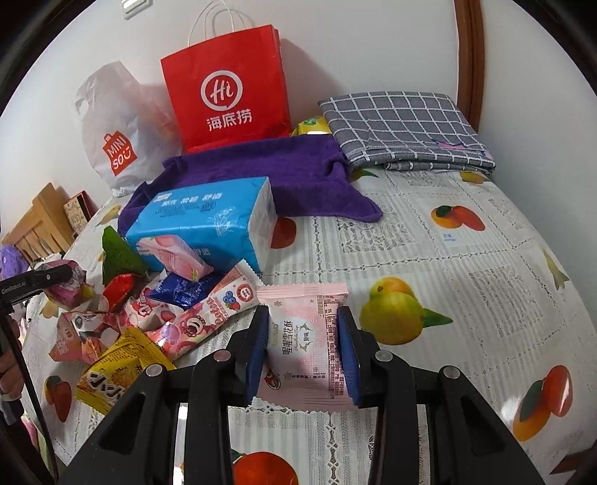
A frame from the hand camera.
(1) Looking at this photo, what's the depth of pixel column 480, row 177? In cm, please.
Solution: Roughly 31.7 cm from the viewpoint.
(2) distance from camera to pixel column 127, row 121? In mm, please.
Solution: Maybe 306 mm.
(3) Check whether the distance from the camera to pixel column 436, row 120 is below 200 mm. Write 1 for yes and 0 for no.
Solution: 0
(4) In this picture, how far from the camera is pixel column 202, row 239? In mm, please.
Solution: 192 mm, roughly.
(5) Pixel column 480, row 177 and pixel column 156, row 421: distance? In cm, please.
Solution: They're about 49.9 cm apart.
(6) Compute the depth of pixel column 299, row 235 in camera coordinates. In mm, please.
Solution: 248 mm.
